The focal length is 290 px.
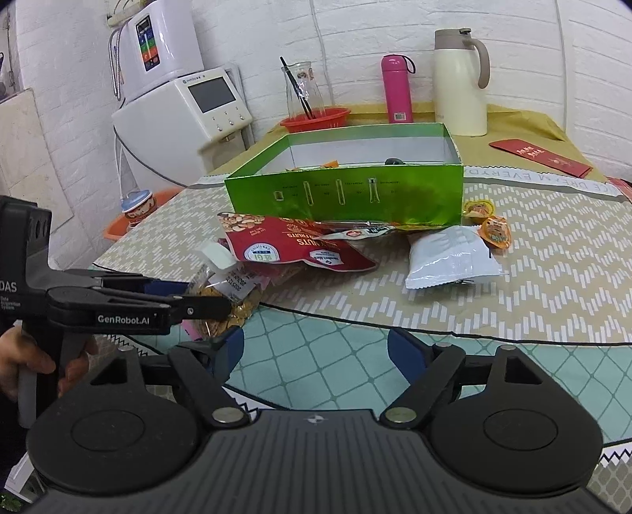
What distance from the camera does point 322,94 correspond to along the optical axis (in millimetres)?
761

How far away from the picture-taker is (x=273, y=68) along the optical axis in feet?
2.487

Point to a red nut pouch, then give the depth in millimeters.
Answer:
(292, 249), 239 millimeters

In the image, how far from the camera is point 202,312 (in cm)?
20.3

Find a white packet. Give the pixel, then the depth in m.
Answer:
(450,257), 0.206 m

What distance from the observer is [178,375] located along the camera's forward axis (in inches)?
2.86

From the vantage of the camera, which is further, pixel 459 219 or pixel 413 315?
pixel 459 219

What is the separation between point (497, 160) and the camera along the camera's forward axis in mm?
427

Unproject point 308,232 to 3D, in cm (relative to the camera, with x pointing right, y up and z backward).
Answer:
(-0.8, 2.2, -27.1)

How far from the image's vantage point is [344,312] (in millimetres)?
229

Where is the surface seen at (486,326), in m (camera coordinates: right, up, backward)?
(0.124, -0.051, -0.185)

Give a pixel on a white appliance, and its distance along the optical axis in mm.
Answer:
[198,107], 687 mm

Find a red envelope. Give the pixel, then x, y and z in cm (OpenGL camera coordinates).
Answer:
(541, 158), at (42.4, 18.4, -41.1)

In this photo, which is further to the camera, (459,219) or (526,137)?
(526,137)

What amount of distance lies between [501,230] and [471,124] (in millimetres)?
441

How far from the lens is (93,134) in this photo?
2.600 ft

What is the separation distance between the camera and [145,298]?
0.170m

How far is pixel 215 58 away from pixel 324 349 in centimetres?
99.7

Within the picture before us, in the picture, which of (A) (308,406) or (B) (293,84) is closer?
(A) (308,406)

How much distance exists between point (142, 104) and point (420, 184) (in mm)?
874

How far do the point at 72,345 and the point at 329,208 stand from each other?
0.937 feet
